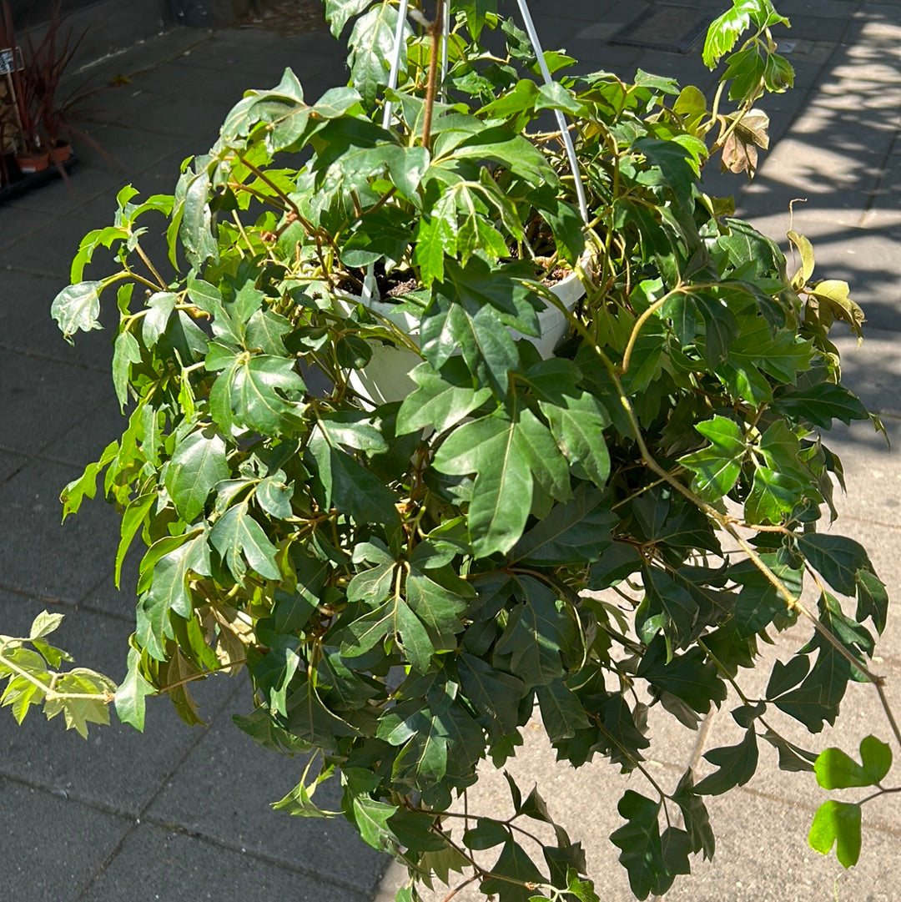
need width of the dark green glossy leaf at (x=536, y=635)
About 0.05 m.

From end to end, how long is the white plastic hanging pot at (x=403, y=360)?
About 0.19 m.

Need depth of the white plastic hanging pot at (x=403, y=360) from the camera.
About 1.32 m.

Tell me the distance from the camera to the green leaf at (x=491, y=479).
About 1.13 m.

How long is it, the green leaf at (x=491, y=479)?
About 0.09 m.

distance from camera to the dark green glossy leaf at (x=536, y=635)?
About 1.26 m.

